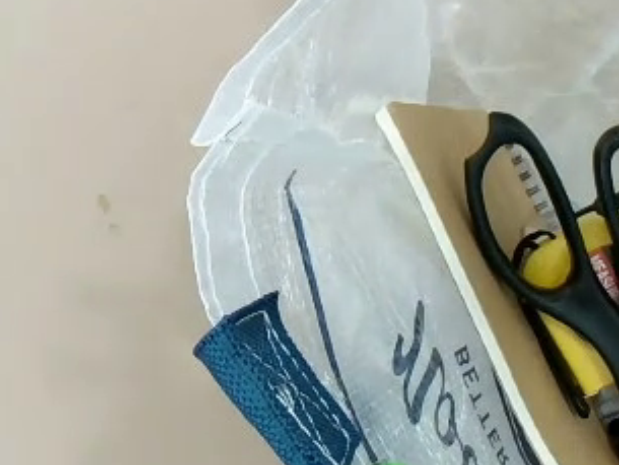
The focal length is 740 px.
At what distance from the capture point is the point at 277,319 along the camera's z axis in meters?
0.138

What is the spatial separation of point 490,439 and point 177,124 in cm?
23.8

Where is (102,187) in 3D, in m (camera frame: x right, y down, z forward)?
(-0.105, -0.024, 0.364)

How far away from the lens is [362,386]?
15.5 centimetres

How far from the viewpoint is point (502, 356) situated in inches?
7.39

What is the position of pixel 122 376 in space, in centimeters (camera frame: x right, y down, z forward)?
(-9.3, 6.9, 35.2)

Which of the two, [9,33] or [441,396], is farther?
[9,33]

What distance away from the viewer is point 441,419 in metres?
0.177

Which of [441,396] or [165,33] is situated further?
[165,33]

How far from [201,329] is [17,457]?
0.121 metres

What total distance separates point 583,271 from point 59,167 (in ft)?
0.877

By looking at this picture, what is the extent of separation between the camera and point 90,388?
35.2cm

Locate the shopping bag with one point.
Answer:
[366, 228]

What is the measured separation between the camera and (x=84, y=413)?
0.351m

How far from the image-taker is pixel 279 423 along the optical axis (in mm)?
132

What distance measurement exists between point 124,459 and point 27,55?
218mm

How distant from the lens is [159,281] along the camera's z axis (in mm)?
358
